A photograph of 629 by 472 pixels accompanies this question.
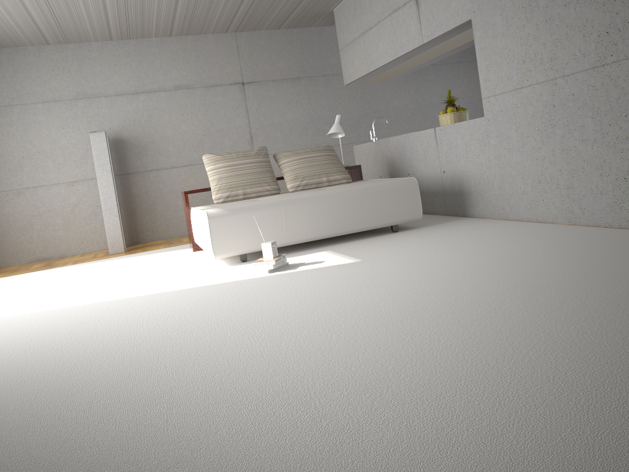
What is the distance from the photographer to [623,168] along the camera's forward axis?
12.6 feet

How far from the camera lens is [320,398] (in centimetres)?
187

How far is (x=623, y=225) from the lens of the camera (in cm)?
396

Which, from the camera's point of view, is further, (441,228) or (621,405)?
(441,228)

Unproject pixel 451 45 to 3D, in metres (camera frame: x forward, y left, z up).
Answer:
(6.35, -1.64, 2.26)

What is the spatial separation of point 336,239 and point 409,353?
11.6 feet

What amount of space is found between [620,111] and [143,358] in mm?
3484

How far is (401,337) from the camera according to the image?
236cm

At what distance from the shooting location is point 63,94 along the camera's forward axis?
8000 millimetres

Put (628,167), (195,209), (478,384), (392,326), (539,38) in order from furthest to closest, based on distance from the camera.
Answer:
(195,209) > (539,38) > (628,167) > (392,326) > (478,384)

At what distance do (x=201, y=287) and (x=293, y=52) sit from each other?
599cm

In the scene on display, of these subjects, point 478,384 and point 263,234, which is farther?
point 263,234

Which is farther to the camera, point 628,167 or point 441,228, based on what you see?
point 441,228

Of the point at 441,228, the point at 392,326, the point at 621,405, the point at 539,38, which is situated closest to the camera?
the point at 621,405

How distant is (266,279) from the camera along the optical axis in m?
4.09

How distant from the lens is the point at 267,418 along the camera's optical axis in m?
1.79

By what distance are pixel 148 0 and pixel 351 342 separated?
19.2 ft

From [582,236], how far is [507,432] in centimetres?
286

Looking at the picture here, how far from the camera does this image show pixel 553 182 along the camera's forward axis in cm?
454

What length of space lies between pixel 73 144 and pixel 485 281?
699 centimetres

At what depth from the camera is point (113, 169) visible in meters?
7.97

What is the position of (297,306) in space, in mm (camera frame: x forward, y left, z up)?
(3147, 97, -398)

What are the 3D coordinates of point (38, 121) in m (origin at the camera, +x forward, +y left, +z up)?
(7.94, 4.07, 1.68)
